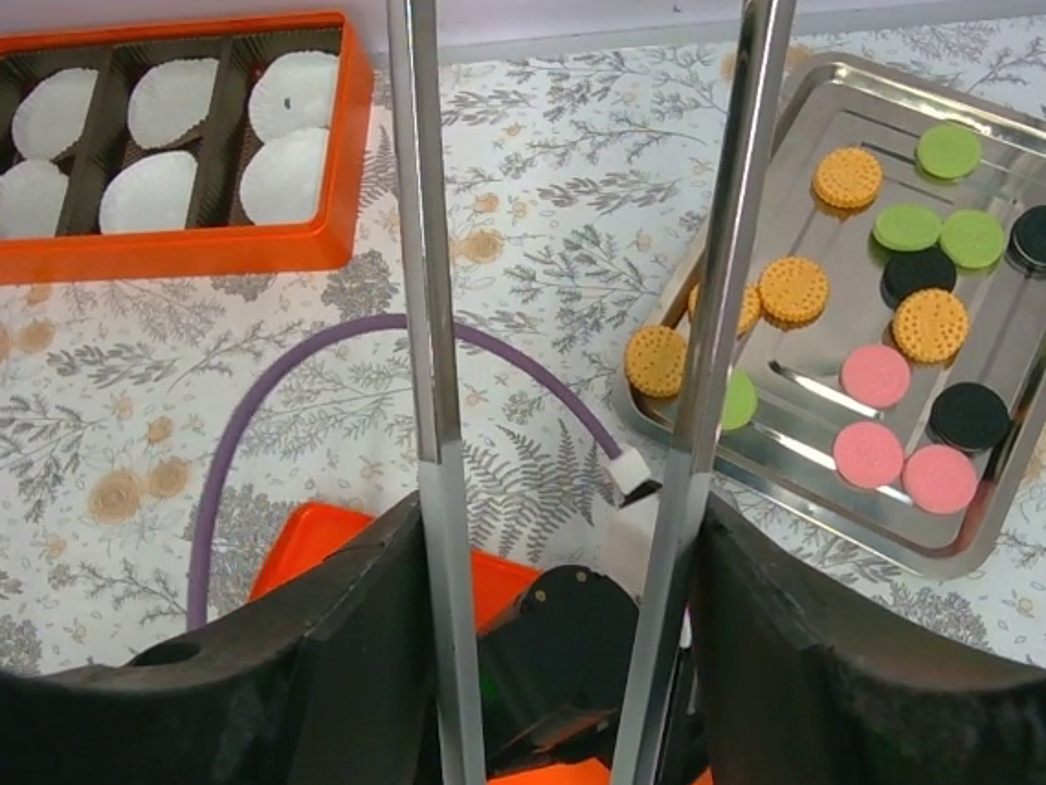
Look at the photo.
To drag a selection box from the center of the pink cookie at (870, 457) to the center of the orange cookie at (929, 327) in top-origin pixel coordinates, would the y displacement be positive or negative?
negative

Compared with the orange cookie at (929, 327), does the pink cookie at (870, 457) have more room between it and the photo's bottom edge?
no

